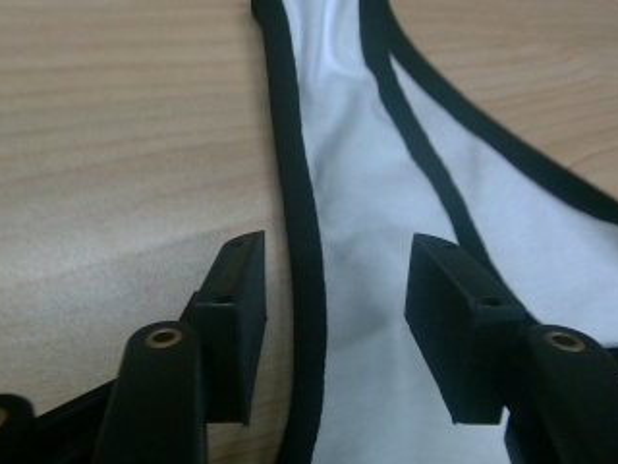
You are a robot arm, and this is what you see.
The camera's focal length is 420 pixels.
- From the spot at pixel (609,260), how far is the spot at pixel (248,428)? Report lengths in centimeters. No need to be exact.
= 13
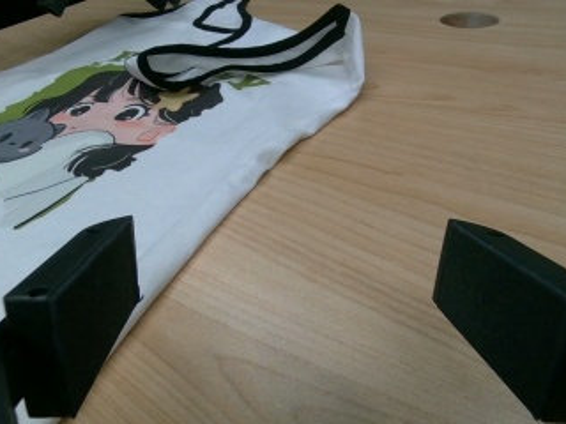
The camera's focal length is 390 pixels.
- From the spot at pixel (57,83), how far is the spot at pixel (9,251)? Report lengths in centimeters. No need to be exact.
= 21
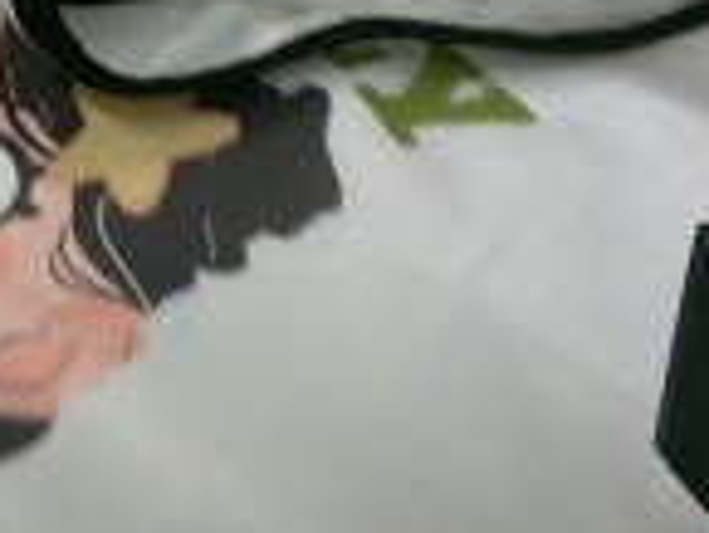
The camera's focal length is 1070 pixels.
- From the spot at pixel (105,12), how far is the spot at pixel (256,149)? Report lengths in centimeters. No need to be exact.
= 4
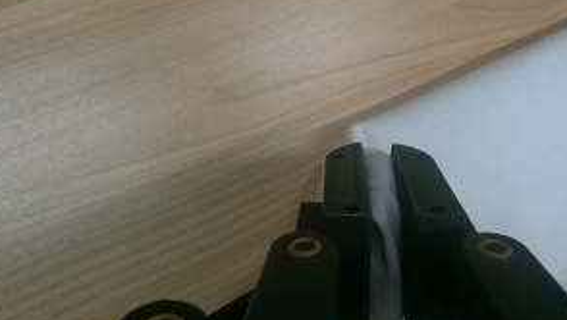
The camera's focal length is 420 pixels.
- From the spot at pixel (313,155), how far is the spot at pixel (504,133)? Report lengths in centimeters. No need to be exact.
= 8
